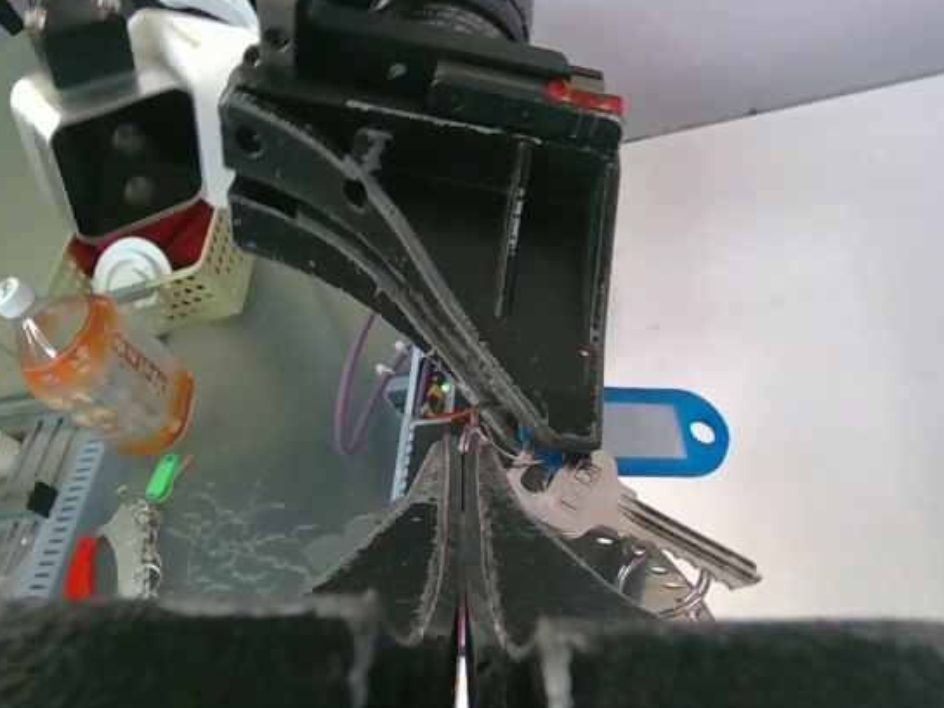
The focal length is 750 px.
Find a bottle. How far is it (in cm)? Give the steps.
Location: (99, 367)
Edges: (53, 409), (123, 313)
Apparent span = sqrt((123 - 53)^2 + (409 - 313)^2) = 119 px
Actual span ≈ 9.9 cm
Distance from the camera = focal length * actual span / apparent span = 750 * 9.9 / 119 = 62.4 cm
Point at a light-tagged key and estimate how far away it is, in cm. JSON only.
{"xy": [585, 502], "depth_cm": 15.5}
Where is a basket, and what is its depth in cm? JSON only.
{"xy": [202, 292], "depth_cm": 76.1}
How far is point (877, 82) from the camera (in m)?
0.73
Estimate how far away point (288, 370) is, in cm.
72.1
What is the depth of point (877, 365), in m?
0.53
